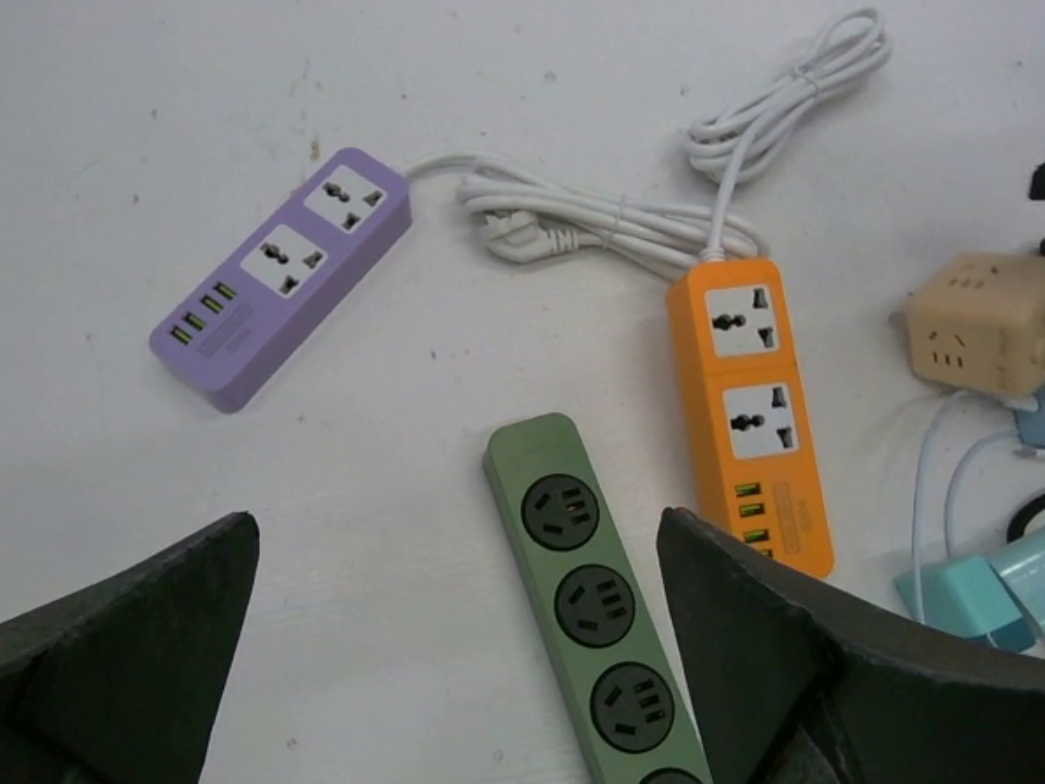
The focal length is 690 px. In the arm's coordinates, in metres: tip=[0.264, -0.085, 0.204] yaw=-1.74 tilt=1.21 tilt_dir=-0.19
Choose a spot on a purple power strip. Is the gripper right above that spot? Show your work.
Purple power strip: pixel (262, 304)
Going straight down, the gripper lands at: (454, 602)
Error right in the picture ≈ -0.099 m
Error up in the picture ≈ 0.141 m
Picture right, in the arm's axes = (cos(yaw), sin(yaw)) = (cos(-1.74), sin(-1.74)) = (-0.168, -0.986)
Picture up, in the arm's axes = (-sin(yaw), cos(yaw)) = (0.986, -0.168)
Move = error right × picture right + error up × picture up = -0.099 × (-0.168, -0.986) + 0.141 × (0.986, -0.168) = (0.156, 0.074) m
Goal = tip + move = (0.264, -0.085) + (0.156, 0.074) = (0.420, -0.011) m
Distance to move = √(0.156² + 0.074²) = 0.173 m
Lined up (within 0.02 m)? 0.173 ≥ 0.02, so no
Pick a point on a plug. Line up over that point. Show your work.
Plug: pixel (979, 314)
Going straight down, the gripper lands at: (454, 602)
Error right in the picture ≈ 0.261 m
Error up in the picture ≈ 0.133 m
Picture right, in the arm's axes = (cos(yaw), sin(yaw)) = (cos(-1.74), sin(-1.74)) = (-0.168, -0.986)
Picture up, in the arm's axes = (-sin(yaw), cos(yaw)) = (0.986, -0.168)
Move = error right × picture right + error up × picture up = 0.261 × (-0.168, -0.986) + 0.133 × (0.986, -0.168) = (0.087, -0.280) m
Goal = tip + move = (0.264, -0.085) + (0.087, -0.280) = (0.351, -0.365) m
Distance to move = √(0.087² + (-0.280)²) = 0.293 m
Lined up before the move (within 0.02 m)? 0.293 ≥ 0.02, so no
